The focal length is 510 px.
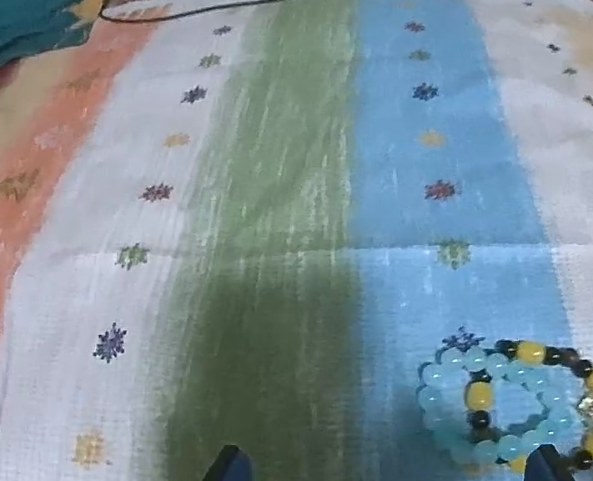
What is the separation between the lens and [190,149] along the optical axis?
37.3 cm

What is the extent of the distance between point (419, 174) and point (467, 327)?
0.392 feet

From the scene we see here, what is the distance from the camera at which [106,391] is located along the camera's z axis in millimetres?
247

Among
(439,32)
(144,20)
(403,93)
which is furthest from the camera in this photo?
(144,20)

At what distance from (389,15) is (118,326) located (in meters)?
0.407

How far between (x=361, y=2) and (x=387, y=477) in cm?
48.8

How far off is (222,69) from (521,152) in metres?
0.266

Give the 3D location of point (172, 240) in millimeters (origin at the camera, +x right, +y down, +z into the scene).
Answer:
(-77, -2, 312)

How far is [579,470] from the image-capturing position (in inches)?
7.56

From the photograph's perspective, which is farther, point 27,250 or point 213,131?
point 213,131

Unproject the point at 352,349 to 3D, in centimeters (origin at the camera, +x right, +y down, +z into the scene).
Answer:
(2.8, 5.4, 25.1)

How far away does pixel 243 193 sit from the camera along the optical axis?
334 millimetres

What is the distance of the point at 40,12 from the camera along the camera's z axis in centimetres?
58.1

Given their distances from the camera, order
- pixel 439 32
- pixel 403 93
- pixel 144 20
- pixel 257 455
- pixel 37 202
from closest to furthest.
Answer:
pixel 257 455, pixel 37 202, pixel 403 93, pixel 439 32, pixel 144 20

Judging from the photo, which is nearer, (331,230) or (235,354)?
(235,354)

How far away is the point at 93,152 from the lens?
0.388 meters

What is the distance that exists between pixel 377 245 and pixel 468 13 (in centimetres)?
35.1

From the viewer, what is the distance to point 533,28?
0.475m

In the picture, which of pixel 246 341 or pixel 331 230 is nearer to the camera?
pixel 246 341

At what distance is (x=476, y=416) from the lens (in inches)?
8.63

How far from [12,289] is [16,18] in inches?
18.48

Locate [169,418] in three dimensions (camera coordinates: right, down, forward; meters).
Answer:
(-0.064, 0.083, 0.233)

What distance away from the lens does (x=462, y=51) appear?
439mm
